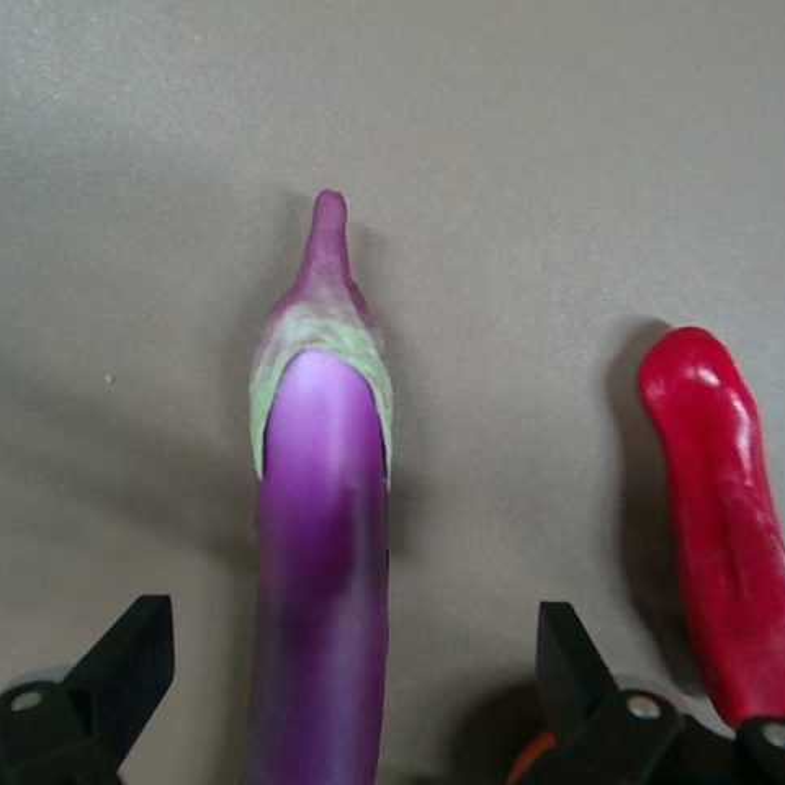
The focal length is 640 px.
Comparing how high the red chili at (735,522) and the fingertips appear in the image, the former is higher.
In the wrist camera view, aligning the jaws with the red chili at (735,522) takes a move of 10.2 centimeters right and 2.8 centimeters up.
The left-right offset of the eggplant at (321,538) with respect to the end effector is 0.8 centimeters left.
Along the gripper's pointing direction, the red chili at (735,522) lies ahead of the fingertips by 0.9 centimeters.
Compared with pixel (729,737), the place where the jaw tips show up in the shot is higher.
